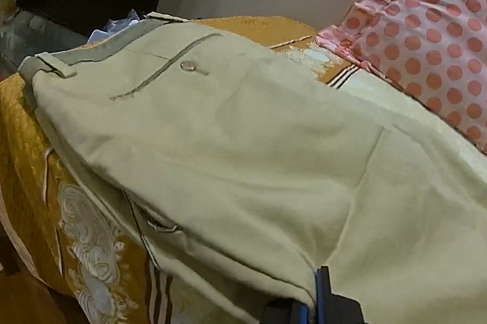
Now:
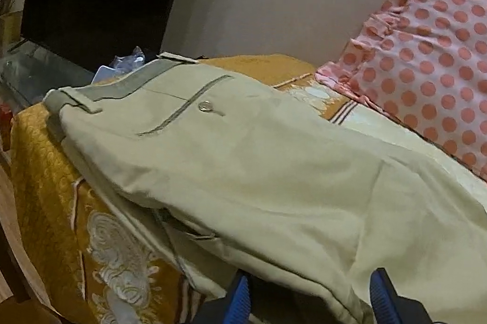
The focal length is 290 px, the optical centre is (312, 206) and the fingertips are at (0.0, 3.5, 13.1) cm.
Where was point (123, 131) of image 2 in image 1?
[95, 96]
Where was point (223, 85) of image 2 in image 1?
[210, 43]
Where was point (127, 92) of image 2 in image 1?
[108, 54]
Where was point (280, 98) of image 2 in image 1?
[273, 57]
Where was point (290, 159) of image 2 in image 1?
[279, 121]
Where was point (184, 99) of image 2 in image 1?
[166, 58]
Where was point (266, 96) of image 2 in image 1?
[258, 55]
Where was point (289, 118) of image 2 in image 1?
[282, 78]
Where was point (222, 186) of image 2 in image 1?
[196, 153]
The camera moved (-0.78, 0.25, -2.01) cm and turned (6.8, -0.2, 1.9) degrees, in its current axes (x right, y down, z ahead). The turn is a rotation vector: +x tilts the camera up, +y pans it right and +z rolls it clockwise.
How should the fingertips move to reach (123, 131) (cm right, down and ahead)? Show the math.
In image 1: (95, 96)
Lens distortion: too large to triangulate
Depth by eye ≈ 15.2 cm
Right of the camera ≈ -12.0 cm
Down from the camera ≈ -4.8 cm
From the fingertips = (right, down, depth) - fingertips = (-12.0, -4.8, 15.2) - (0.0, 3.5, 13.1) = (-12.0, -8.3, 2.1) cm
Between the fingers? no
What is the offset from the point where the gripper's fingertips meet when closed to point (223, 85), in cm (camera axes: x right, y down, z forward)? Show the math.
In image 1: (210, 43)
Lens distortion: too large to triangulate
Depth by eye ≈ 23.9 cm
Right of the camera ≈ -8.1 cm
Down from the camera ≈ -11.0 cm
From the fingertips = (right, down, depth) - fingertips = (-8.1, -11.0, 23.9) - (0.0, 3.5, 13.1) = (-8.1, -14.5, 10.8) cm
Between the fingers? no
